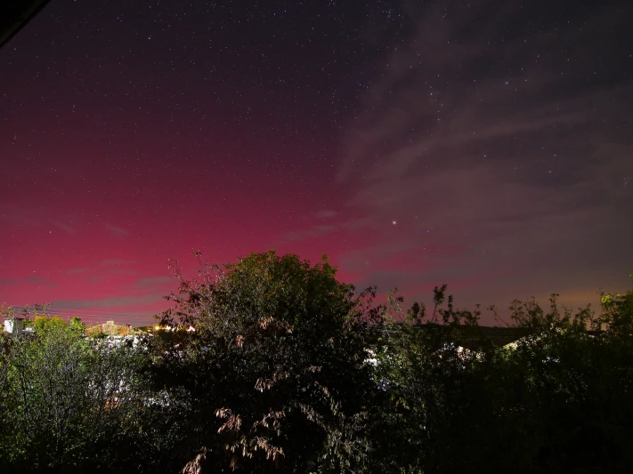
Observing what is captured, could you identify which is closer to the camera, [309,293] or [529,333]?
[529,333]

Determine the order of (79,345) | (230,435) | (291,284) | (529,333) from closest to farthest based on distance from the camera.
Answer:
1. (230,435)
2. (529,333)
3. (291,284)
4. (79,345)

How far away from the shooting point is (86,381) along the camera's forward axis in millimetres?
12782

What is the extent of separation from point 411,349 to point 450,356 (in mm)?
910

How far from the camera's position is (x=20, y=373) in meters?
10.8

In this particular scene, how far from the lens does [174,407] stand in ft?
30.7

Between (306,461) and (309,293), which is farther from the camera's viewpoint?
(309,293)

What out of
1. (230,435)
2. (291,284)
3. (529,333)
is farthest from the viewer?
(291,284)

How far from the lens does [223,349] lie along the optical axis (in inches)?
375

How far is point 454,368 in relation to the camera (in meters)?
8.56

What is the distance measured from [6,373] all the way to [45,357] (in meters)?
4.17

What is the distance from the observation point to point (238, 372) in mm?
9356

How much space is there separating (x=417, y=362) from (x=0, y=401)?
820 cm

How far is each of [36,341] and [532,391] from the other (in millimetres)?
16389

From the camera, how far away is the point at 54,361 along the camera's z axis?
1280 cm

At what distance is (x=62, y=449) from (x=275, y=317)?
546cm

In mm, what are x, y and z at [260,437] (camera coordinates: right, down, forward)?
(-1190, 4253, 7643)

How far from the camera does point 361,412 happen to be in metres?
8.87

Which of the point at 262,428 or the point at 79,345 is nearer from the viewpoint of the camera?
the point at 262,428

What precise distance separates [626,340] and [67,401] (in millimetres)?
15595

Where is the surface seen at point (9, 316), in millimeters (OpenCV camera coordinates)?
(-10722, 2803, 12389)

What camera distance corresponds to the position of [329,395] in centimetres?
849

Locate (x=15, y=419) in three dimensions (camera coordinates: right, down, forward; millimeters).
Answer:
(-6344, 3869, 7479)
